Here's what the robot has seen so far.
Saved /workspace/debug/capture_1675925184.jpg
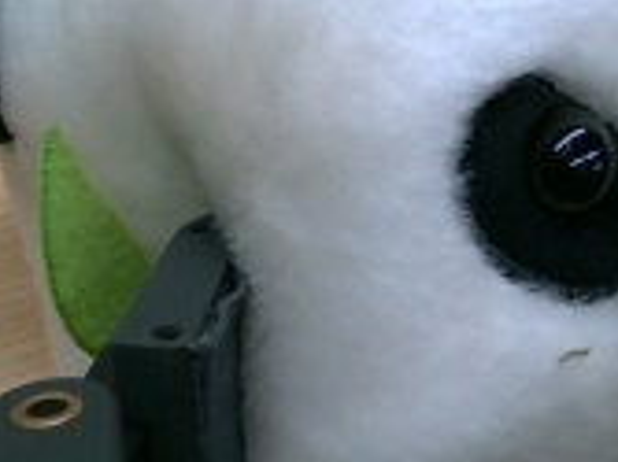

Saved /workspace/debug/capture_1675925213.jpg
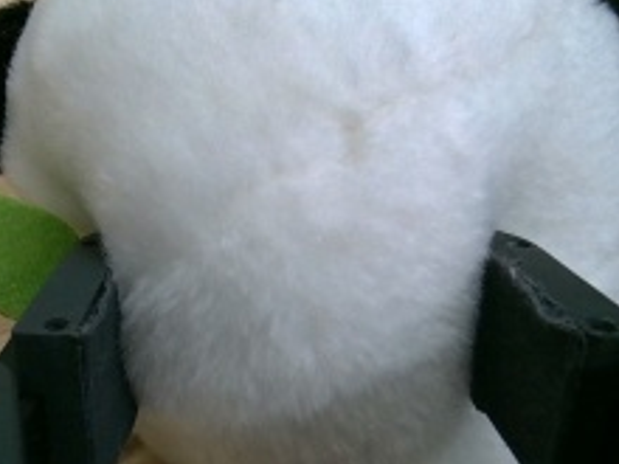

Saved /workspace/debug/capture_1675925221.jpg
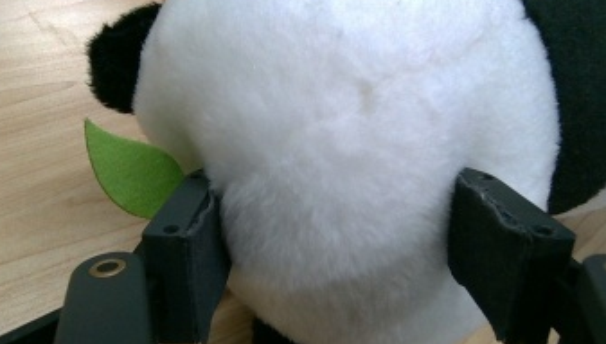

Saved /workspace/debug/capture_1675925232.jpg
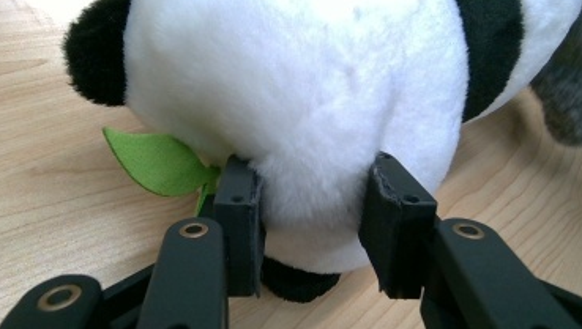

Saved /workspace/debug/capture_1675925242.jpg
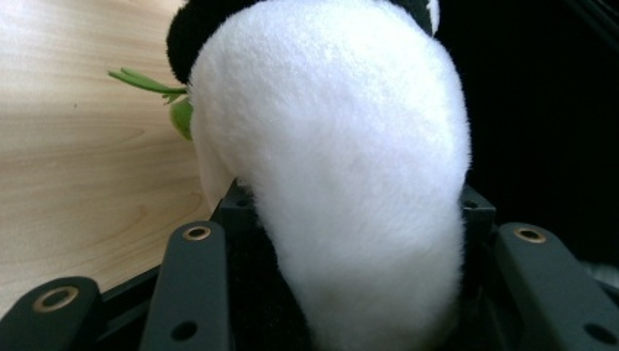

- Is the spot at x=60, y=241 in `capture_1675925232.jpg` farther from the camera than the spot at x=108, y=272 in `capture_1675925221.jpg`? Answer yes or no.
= yes
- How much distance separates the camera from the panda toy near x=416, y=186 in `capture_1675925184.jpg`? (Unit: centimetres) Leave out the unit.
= 8.7
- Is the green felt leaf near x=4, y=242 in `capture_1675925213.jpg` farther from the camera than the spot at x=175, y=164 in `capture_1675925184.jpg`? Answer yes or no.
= yes
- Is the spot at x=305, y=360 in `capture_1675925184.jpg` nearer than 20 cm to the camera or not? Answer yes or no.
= yes
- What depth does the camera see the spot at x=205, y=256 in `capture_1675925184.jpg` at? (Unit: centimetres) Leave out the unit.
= 8.8
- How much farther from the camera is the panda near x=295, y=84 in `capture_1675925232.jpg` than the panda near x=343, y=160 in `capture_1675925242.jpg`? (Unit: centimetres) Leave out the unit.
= 2.1
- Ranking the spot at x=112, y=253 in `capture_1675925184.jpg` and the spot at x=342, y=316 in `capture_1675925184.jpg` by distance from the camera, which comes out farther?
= spot at x=112, y=253 in `capture_1675925184.jpg`
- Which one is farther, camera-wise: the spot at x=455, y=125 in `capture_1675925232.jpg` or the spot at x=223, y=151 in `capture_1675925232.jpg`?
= spot at x=455, y=125 in `capture_1675925232.jpg`
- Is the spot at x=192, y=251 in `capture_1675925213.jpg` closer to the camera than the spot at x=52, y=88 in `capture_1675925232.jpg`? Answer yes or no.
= yes
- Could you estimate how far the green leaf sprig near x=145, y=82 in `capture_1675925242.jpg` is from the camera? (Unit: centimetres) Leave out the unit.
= 26.2
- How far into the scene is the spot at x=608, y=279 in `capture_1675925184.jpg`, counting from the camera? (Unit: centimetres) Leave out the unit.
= 8.1
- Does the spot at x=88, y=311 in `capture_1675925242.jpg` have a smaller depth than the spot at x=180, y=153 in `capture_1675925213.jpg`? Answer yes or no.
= yes
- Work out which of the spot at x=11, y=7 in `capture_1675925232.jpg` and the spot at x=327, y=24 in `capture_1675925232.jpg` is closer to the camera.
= spot at x=327, y=24 in `capture_1675925232.jpg`
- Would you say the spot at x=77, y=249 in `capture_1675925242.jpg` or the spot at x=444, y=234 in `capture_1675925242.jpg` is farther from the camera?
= spot at x=77, y=249 in `capture_1675925242.jpg`
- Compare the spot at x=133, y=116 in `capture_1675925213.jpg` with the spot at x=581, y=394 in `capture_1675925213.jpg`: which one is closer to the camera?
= spot at x=581, y=394 in `capture_1675925213.jpg`
